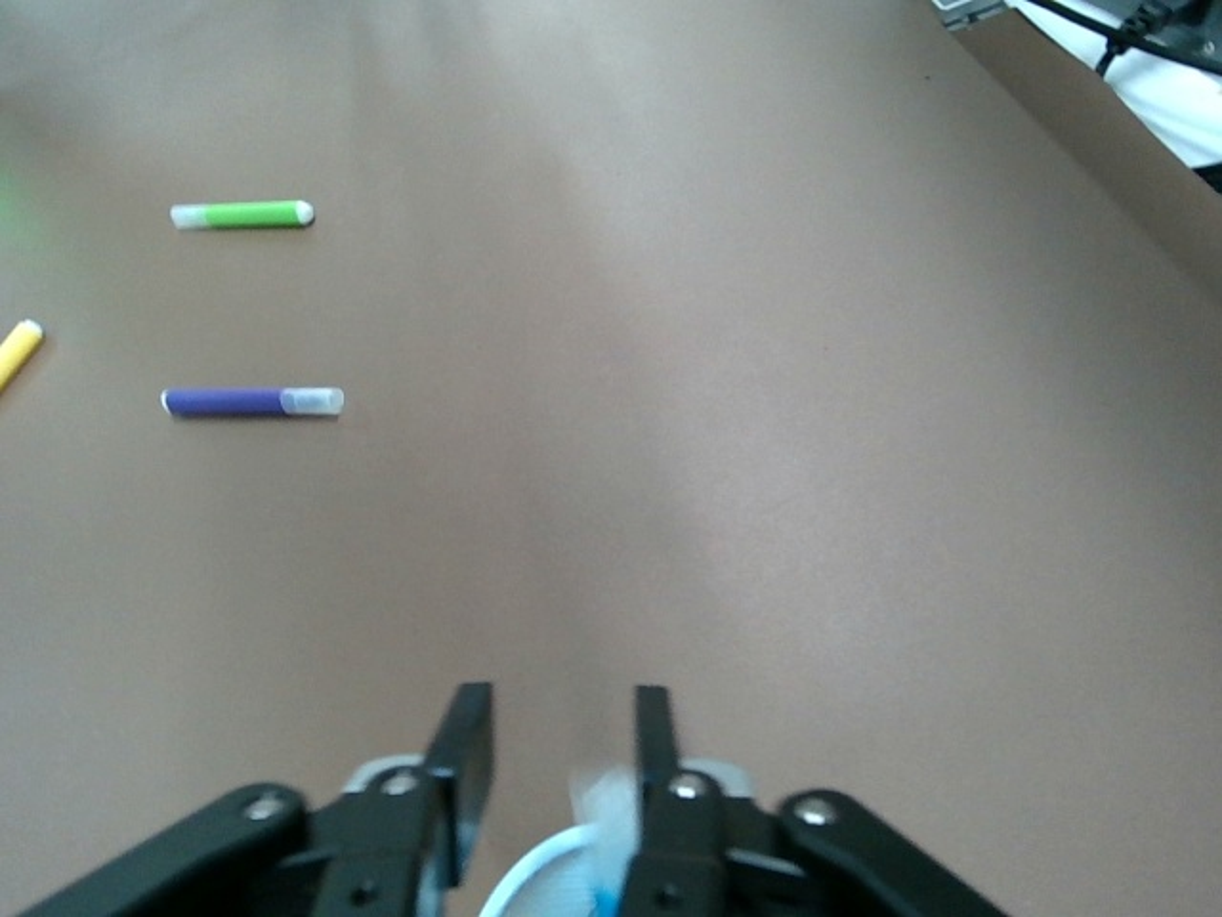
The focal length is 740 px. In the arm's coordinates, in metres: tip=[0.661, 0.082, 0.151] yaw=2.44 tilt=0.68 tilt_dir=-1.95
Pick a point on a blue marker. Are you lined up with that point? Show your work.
Blue marker: pixel (608, 841)
Spot straight below the gripper: (685, 796)
Gap right in the image ≈ -0.005 m
Gap up in the image ≈ -0.020 m
Image right, in the arm's axes = (cos(yaw), sin(yaw)) = (cos(2.44), sin(2.44)) = (-0.764, 0.645)
Image up, in the arm's axes = (-sin(yaw), cos(yaw)) = (-0.645, -0.764)
Move = gap right * image right + gap up * image up = -0.005 * (-0.764, 0.645) + (-0.020) * (-0.645, -0.764) = (0.017, 0.012) m
Target = tip + move = (0.661, 0.082) + (0.017, 0.012) = (0.678, 0.094) m
Length of the move = sqrt(0.017^2 + 0.012^2) = 0.021 m
Lined up (within 0.02 m)? 0.021 >= 0.02, so no
